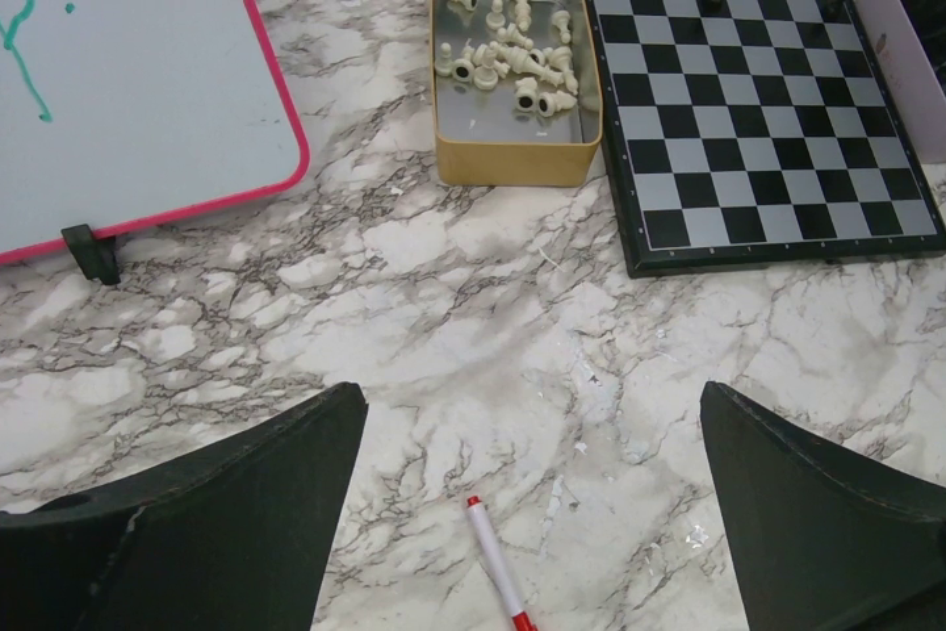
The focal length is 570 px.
What's the depth of the red-and-white pen in this frame in inches? 13
the board at (x=764, y=167) less than 37 inches from the end effector fingertips Yep.
I need to center on the red-and-white pen. Shift left or right? left
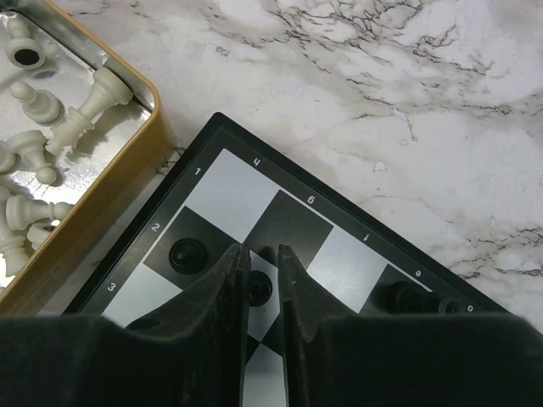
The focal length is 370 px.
What's the depth of the board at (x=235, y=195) in this frame in inches? 7
I need to center on the board. Shift left or right? left
